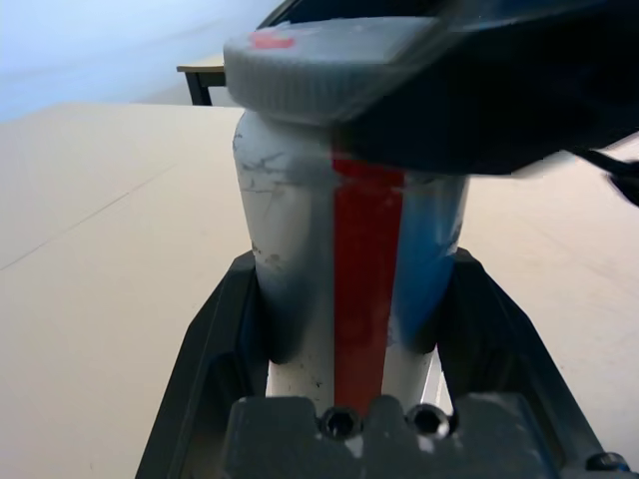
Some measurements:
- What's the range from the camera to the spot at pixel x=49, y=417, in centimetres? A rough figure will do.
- 24 cm.
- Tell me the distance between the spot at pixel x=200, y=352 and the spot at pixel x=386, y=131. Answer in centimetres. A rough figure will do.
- 6 cm.
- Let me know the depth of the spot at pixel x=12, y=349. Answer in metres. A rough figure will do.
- 0.29 m.
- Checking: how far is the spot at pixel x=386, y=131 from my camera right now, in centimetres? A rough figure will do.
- 6 cm.
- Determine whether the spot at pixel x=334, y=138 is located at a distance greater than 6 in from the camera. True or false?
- False.
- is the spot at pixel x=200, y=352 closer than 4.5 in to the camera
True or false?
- True.
